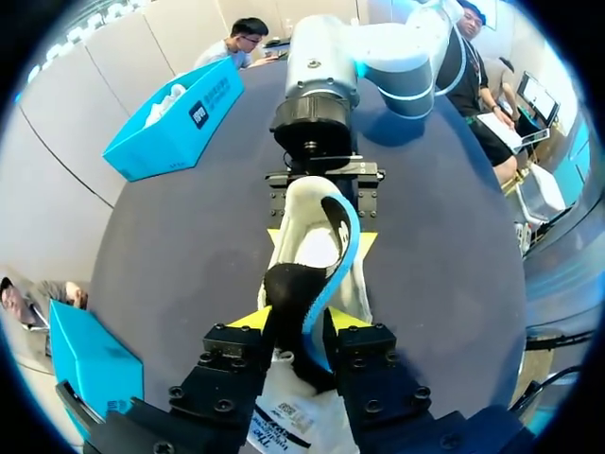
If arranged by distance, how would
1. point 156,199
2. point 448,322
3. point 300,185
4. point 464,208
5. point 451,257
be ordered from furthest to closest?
point 156,199, point 464,208, point 451,257, point 448,322, point 300,185

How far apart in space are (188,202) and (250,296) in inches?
8.63

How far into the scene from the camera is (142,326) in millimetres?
238

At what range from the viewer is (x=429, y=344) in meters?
0.175

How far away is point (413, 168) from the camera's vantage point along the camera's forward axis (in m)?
0.282

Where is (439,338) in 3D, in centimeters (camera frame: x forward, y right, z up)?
(17.5, 16.9, -13.0)

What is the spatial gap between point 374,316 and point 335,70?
28.9 cm

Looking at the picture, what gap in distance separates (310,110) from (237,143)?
0.294 meters

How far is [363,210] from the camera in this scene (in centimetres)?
19.5

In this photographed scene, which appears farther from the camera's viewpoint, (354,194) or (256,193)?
(256,193)

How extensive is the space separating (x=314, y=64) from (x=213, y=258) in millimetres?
292

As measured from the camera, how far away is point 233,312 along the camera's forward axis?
0.766 ft

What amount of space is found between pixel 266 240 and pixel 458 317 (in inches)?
11.10

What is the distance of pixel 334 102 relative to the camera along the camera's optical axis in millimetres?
141

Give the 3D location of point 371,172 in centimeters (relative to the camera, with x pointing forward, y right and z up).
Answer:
(18.5, 7.1, 5.9)

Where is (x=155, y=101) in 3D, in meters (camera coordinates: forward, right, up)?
(0.434, -0.495, 0.442)

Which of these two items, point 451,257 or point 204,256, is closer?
point 451,257

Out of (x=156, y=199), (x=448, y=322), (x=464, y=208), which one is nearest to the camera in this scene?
(x=448, y=322)

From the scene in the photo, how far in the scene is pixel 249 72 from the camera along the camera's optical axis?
619 mm

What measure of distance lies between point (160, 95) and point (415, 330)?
0.904 meters

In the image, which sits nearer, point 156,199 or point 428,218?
point 428,218

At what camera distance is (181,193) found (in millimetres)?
346

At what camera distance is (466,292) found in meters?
0.189
